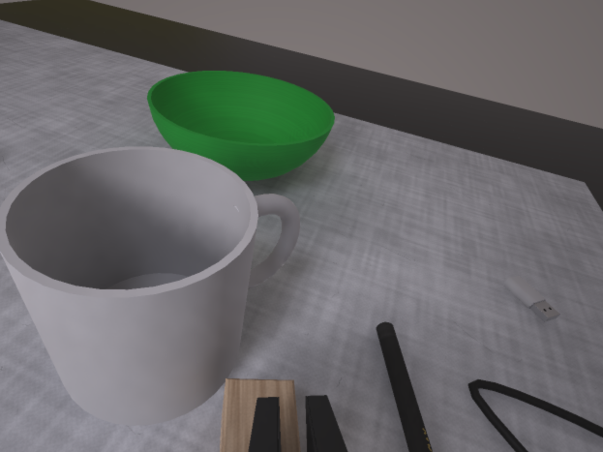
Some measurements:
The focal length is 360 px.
Before grasping the mug at pixel (132, 246), does the gripper need to go left? Answer: Yes.
How do I reposition the tool tip sideways and up or down so it's aimed at the spot at pixel (29, 111)? Answer: Left by 9.8 in, up by 6.7 in.
Distance from the end of the fingers to the bowl at pixel (241, 120), please. Answer: 12.6 in.
